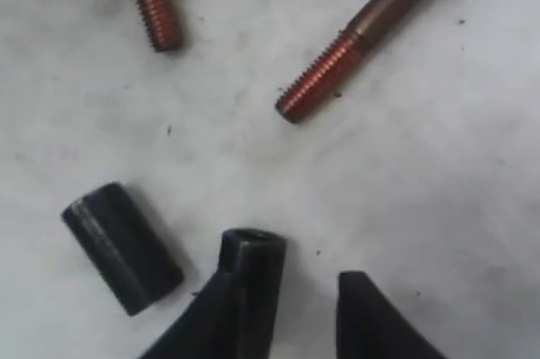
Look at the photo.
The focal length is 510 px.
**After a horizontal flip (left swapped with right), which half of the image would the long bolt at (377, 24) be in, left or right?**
Left.

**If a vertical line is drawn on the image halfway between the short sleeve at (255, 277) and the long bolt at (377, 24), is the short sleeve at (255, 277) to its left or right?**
Left.

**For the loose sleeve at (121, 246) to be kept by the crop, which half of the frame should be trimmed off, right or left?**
Right.

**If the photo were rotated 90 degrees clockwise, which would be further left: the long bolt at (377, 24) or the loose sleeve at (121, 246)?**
The loose sleeve.

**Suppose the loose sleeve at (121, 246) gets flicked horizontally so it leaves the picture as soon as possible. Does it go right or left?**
Left.

